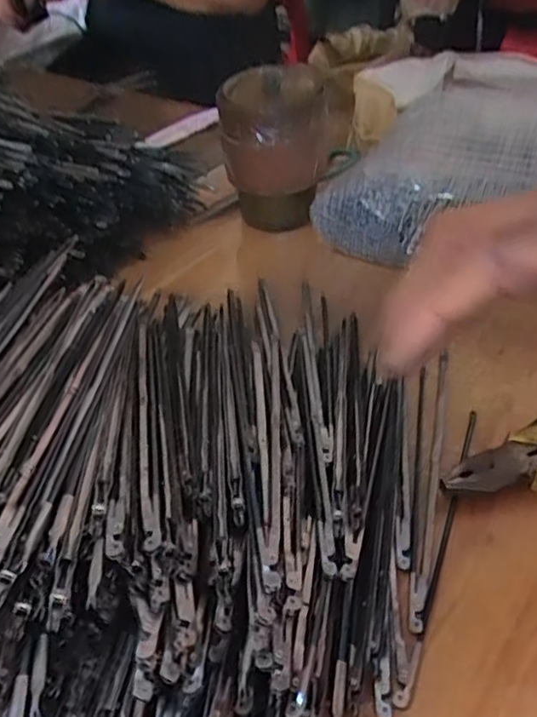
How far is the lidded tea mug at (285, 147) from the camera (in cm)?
52.1
